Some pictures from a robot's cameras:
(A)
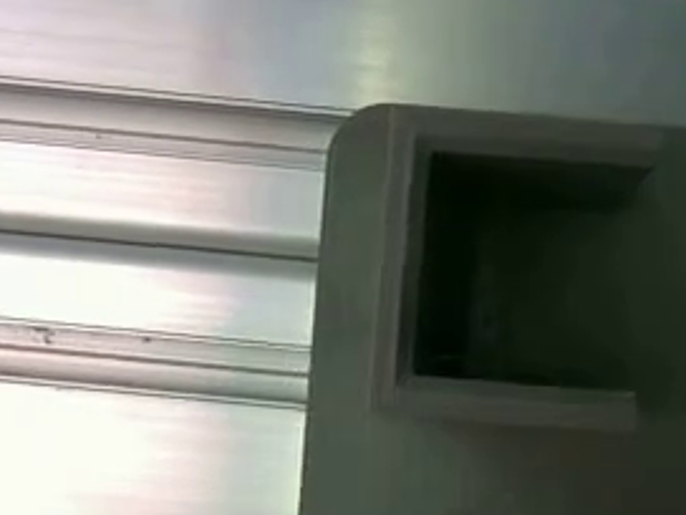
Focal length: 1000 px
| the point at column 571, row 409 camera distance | 13.1 centimetres. |
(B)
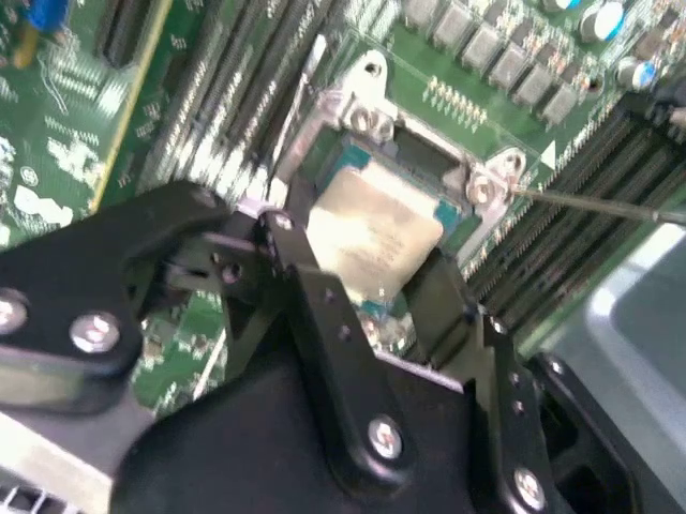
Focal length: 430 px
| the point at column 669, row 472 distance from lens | 12.1 centimetres. |
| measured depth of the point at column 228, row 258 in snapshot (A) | 17.4 centimetres. |
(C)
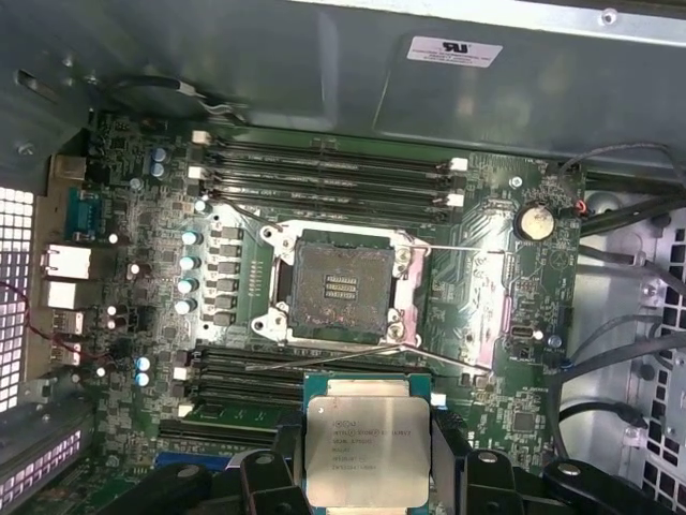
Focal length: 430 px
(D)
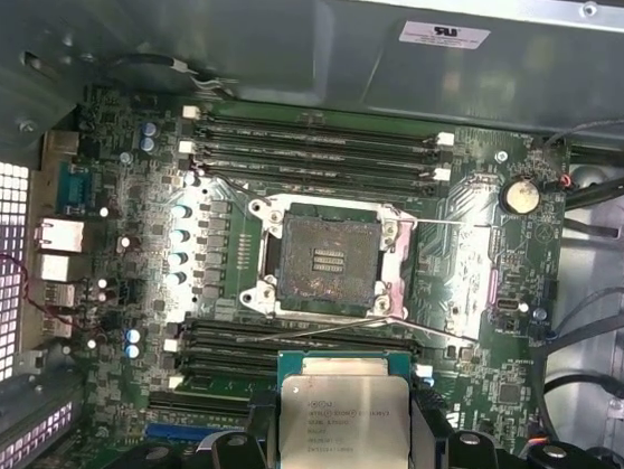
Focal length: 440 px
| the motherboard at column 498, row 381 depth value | 27.5 centimetres. |
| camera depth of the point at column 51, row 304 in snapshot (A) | 17.8 centimetres. |
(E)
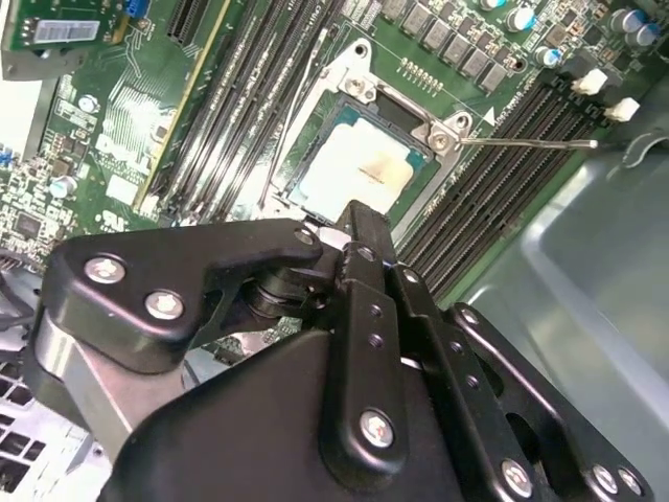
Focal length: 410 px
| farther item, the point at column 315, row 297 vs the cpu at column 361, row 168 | The cpu at column 361, row 168. |
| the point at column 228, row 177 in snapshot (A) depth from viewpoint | 17.4 centimetres. |
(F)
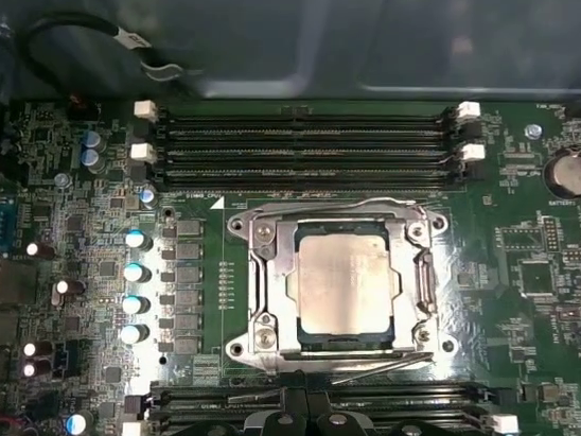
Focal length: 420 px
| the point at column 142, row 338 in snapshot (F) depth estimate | 18.2 centimetres. |
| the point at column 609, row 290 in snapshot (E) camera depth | 16.2 centimetres. |
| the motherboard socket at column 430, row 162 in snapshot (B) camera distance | 14.3 centimetres. |
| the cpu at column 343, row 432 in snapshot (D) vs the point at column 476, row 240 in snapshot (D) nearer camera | The cpu at column 343, row 432 in snapshot (D). |
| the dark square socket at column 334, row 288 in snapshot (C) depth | 25.8 centimetres. |
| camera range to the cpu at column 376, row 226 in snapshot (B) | 14.4 centimetres. |
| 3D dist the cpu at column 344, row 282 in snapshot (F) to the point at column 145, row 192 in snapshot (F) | 9.8 centimetres. |
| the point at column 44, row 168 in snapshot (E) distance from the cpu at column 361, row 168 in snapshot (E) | 15.6 centimetres. |
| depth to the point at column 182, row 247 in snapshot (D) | 27.3 centimetres. |
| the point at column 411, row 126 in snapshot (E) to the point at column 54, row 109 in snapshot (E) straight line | 16.5 centimetres. |
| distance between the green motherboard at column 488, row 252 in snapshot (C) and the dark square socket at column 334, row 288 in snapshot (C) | 9.7 centimetres. |
